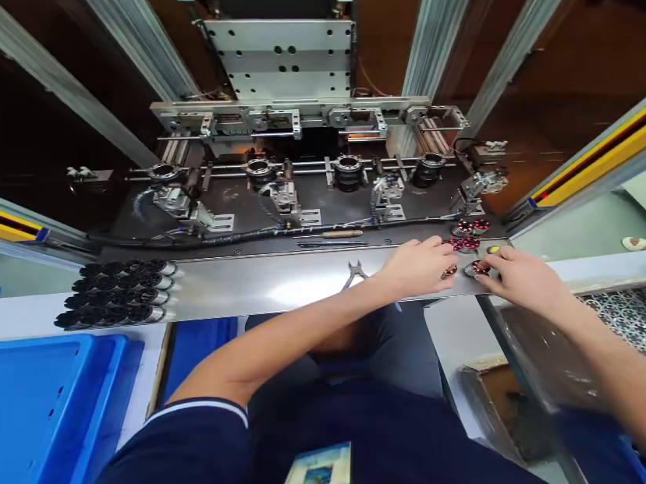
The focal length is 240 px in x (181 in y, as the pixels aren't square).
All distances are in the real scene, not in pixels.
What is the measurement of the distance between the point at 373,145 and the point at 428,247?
1.636 m

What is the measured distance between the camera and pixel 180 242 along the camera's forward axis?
1.643 ft

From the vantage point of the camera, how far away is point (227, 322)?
99.5 centimetres

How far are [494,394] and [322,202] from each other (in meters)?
1.076

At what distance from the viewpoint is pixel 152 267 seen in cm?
49.2

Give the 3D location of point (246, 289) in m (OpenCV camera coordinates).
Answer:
(-0.310, 0.265, 1.046)

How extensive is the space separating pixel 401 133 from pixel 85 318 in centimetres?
132.4

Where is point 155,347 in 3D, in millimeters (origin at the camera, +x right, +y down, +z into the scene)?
(-362, 309, 565)

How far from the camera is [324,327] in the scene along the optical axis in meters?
0.313

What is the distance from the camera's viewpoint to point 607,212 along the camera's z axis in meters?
1.438

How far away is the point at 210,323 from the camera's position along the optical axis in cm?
99.4

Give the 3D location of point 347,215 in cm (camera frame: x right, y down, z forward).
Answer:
(5.7, -7.6, 54.1)

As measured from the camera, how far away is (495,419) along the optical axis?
0.715 m

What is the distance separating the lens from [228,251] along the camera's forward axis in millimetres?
515

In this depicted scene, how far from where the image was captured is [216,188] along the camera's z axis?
2.034 feet
